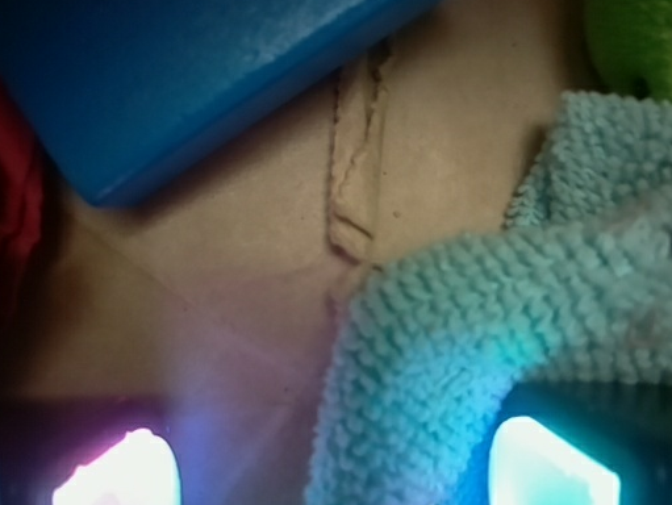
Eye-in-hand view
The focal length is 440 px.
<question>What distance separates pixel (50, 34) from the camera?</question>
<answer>6.0 cm</answer>
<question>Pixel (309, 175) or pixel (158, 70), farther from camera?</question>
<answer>Pixel (309, 175)</answer>
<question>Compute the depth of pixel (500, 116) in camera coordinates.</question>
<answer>8.4 cm</answer>
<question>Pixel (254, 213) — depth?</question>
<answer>8.1 cm</answer>
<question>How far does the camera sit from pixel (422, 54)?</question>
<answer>8.3 cm</answer>
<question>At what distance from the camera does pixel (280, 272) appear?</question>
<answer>8.0 cm</answer>
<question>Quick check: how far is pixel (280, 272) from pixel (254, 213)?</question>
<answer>1.2 cm</answer>
